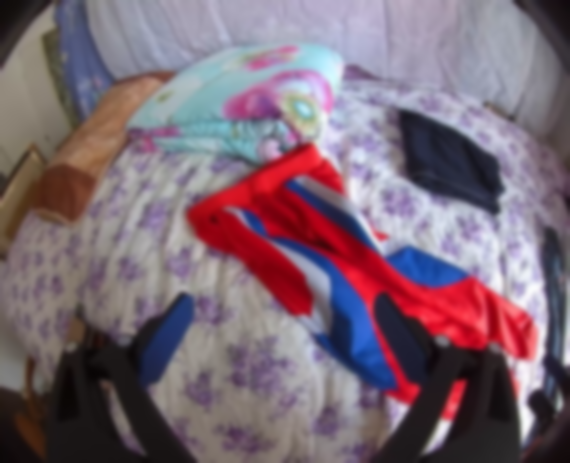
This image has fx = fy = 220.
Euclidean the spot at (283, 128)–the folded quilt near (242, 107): 2.9 inches
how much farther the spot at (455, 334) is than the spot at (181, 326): 4.7 inches
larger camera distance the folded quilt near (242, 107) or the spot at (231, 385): The folded quilt near (242, 107)
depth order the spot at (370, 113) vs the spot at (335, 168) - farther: The spot at (370, 113)
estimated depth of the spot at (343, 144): 15.6 inches
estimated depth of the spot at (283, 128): 12.0 inches
